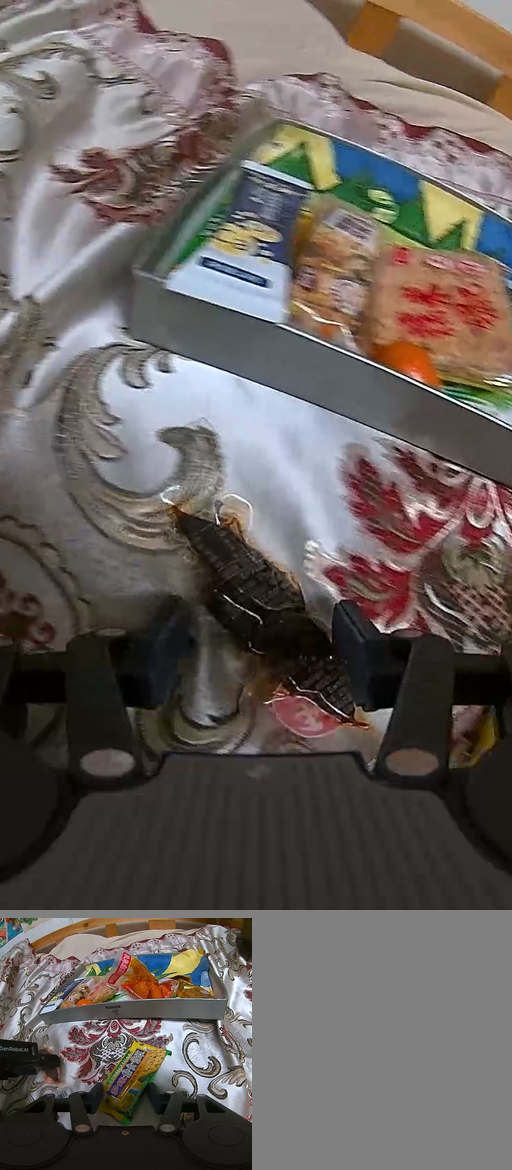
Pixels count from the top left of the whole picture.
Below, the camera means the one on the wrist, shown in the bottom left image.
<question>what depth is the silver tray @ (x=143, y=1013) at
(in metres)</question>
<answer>0.213 metres.</answer>
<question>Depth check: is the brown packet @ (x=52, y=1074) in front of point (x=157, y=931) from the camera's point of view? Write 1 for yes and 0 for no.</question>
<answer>1</answer>
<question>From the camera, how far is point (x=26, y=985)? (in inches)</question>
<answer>15.4 inches.</answer>
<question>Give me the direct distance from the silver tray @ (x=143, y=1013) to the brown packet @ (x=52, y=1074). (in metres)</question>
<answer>0.168 metres.</answer>
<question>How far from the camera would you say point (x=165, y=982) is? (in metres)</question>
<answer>0.219 metres.</answer>
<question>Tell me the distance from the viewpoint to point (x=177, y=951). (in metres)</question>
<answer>0.383 metres.</answer>
